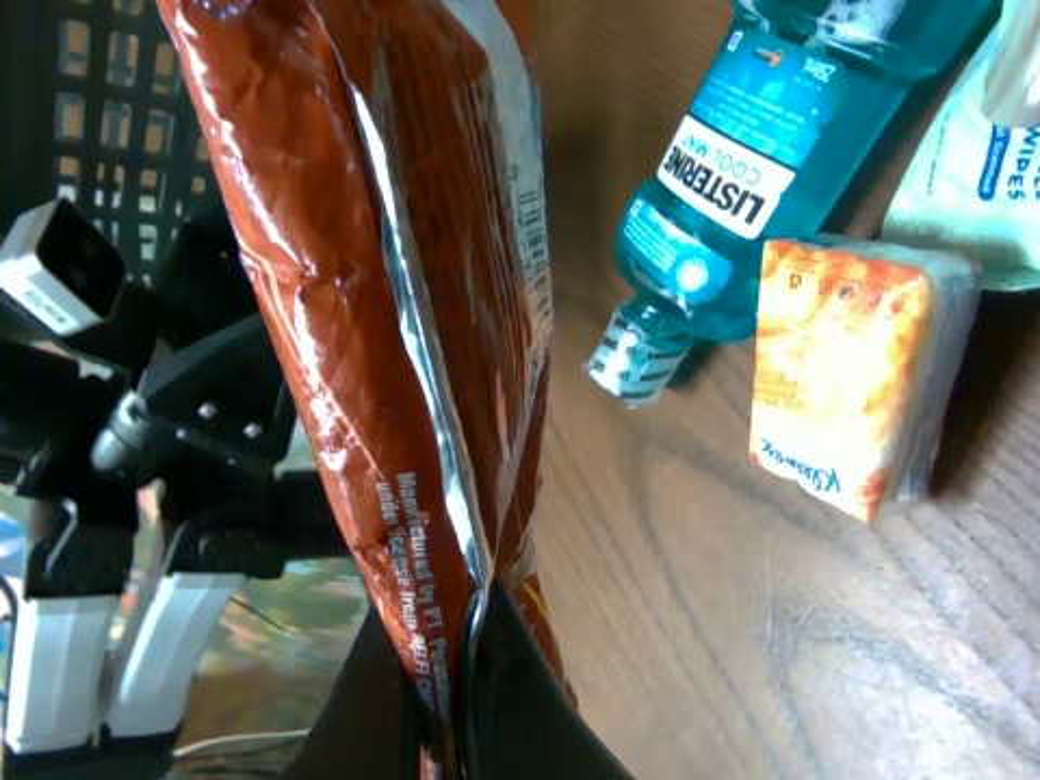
The longest side of the packet located at <869, 304> is approximately 7.4 centimetres.
